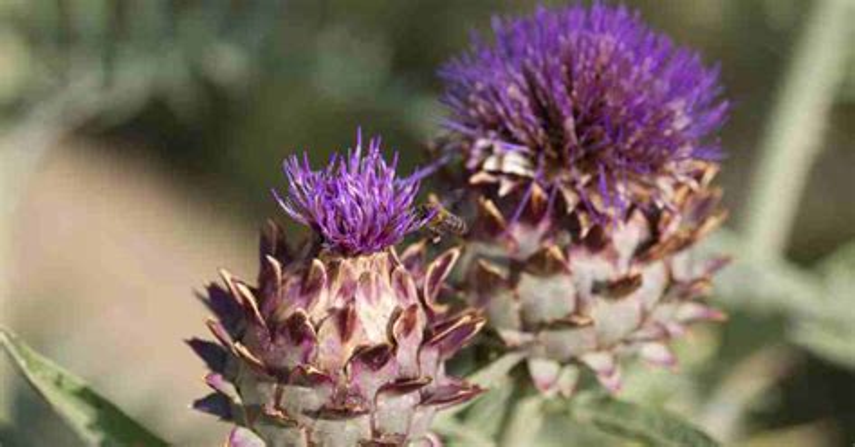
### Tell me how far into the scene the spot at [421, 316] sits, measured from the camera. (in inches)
20.8 in

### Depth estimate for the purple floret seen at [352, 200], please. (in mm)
518 mm

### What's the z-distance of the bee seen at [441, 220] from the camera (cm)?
54.9 cm

